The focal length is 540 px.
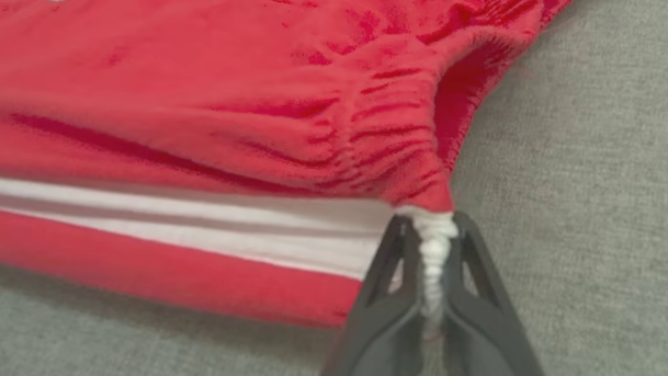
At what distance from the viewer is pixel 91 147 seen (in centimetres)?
18.2

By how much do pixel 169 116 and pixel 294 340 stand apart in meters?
0.07

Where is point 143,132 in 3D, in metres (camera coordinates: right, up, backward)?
(-0.054, 0.016, -0.165)

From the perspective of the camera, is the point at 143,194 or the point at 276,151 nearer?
the point at 276,151

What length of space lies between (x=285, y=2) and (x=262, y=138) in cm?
9.0

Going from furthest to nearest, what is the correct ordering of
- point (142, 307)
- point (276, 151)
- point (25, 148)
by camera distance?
1. point (25, 148)
2. point (142, 307)
3. point (276, 151)

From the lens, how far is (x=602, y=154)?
148 mm

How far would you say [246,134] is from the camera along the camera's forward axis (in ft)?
0.48

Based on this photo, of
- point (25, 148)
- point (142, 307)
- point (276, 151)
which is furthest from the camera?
point (25, 148)

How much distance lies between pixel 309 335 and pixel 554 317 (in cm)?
6.1

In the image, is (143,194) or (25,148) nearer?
(143,194)

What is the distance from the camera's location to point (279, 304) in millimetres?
139

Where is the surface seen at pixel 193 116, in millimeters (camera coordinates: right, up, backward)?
(-38, 20, -158)

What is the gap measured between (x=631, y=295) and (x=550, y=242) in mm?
24

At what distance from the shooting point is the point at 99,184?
0.18 meters

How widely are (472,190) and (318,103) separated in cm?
5.0

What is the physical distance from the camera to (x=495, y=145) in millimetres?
161

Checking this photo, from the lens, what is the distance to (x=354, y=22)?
0.649 ft

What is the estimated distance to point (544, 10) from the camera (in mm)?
179

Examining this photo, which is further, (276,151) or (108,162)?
(108,162)

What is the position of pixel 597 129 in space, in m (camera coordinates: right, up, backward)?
(0.079, 0.017, -0.154)

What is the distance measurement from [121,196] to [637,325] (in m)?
0.15

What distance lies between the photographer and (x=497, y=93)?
0.17 meters
